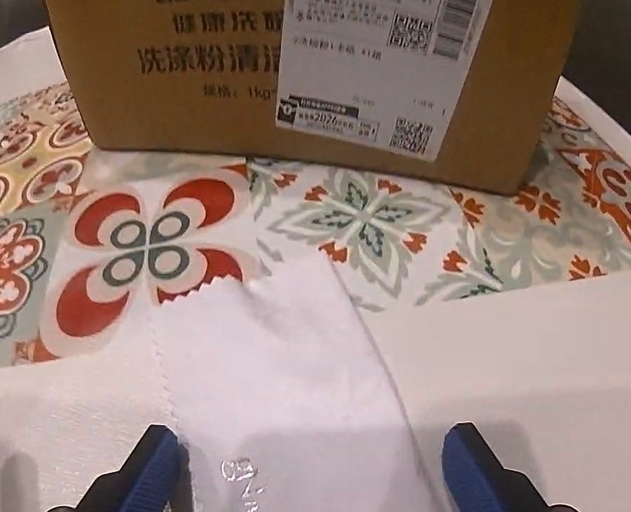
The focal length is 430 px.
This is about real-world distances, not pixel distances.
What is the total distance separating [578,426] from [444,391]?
50 mm

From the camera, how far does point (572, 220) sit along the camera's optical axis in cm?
18.6

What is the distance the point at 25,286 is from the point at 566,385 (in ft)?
0.71

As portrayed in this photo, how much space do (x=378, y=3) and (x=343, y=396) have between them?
137mm

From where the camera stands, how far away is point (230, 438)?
0.12m

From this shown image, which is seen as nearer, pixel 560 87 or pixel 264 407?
pixel 264 407

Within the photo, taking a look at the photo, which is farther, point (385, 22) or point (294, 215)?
point (294, 215)

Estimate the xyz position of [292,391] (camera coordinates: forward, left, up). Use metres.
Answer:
(0.127, 0.007, -0.041)

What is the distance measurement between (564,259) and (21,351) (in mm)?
226

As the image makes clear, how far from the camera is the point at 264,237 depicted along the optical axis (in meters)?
0.17

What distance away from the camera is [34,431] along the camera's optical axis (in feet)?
0.37

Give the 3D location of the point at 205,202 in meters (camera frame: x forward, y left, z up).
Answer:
(0.188, 0.049, 0.025)

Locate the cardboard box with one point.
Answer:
(303,19)

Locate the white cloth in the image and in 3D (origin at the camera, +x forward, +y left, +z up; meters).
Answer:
[303, 427], at (0.119, 0.003, -0.050)

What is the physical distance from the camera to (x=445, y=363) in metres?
0.13

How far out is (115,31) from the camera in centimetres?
16.2

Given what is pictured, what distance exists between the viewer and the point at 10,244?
173 mm

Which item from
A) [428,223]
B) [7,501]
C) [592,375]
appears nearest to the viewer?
[7,501]

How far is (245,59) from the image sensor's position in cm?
16.7
